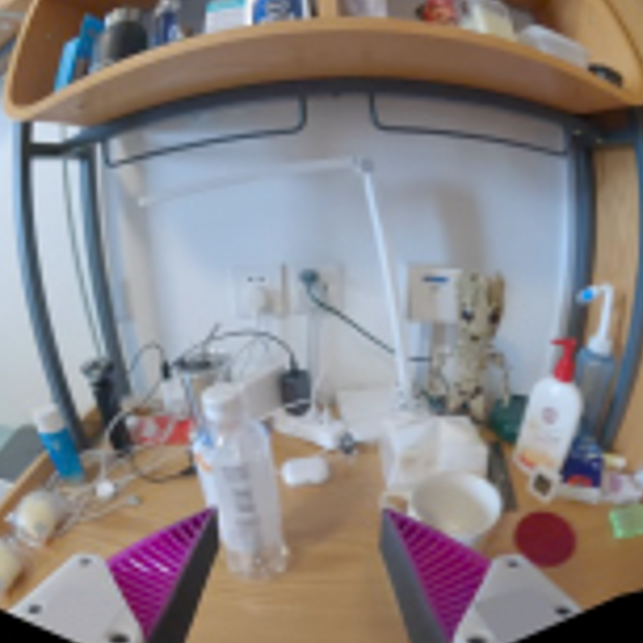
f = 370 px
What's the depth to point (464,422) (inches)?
17.5in
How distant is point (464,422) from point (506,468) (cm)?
9.7cm
